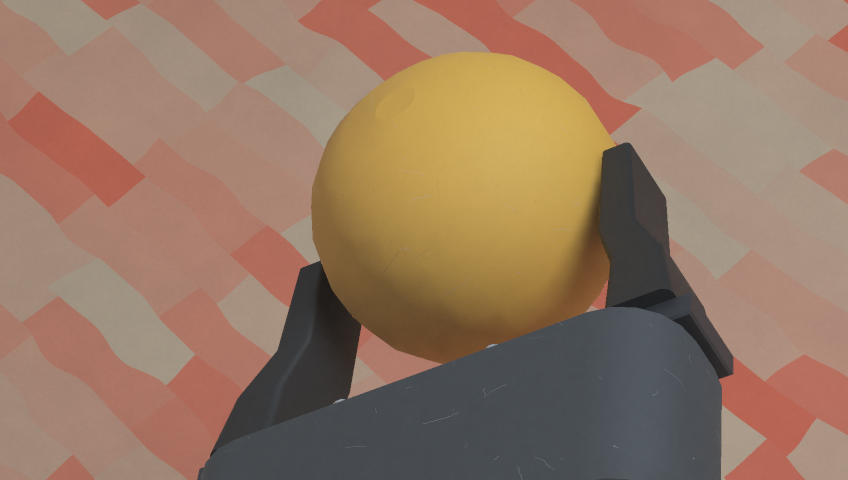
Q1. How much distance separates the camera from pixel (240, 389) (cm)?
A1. Roughly 78.6 cm

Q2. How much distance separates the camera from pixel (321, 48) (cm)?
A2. Roughly 86.8 cm

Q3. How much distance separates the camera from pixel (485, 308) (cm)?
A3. Roughly 53.7 cm

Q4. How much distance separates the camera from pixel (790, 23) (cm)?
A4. Roughly 85.7 cm

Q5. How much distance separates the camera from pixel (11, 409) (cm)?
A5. Roughly 78.9 cm

